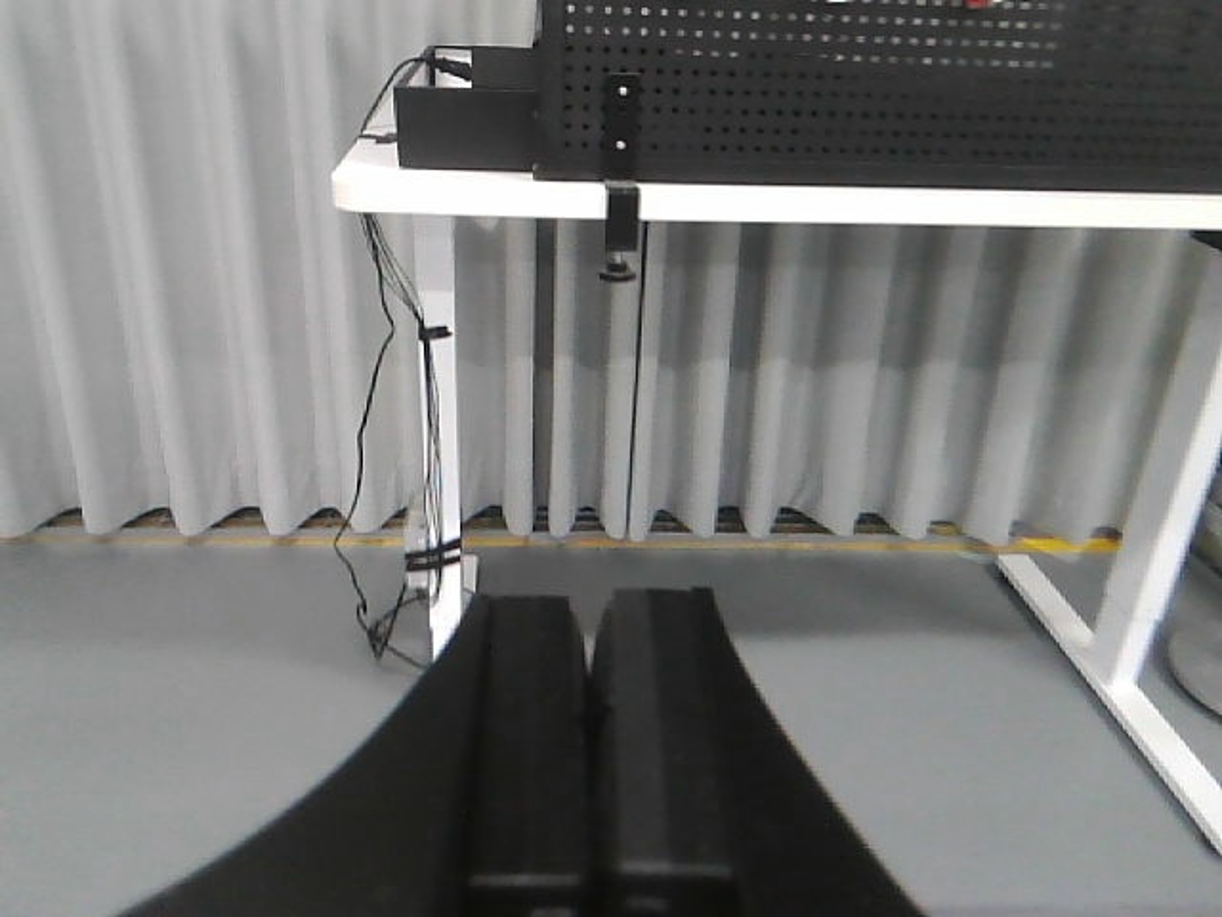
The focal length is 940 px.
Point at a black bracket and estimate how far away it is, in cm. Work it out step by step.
Location: (621, 86)
Endpoints: (619, 281), (623, 73)
Span in the image = √((623 − 619)² + (281 − 73)²) = 208 px
True span ≈ 18.1 cm
Distance = focal length × true span ÷ span in the image = 940 × 18.1 ÷ 208 = 81.8 cm
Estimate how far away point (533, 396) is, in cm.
170.1
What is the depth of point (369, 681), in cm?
146.4
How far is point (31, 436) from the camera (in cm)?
171.6
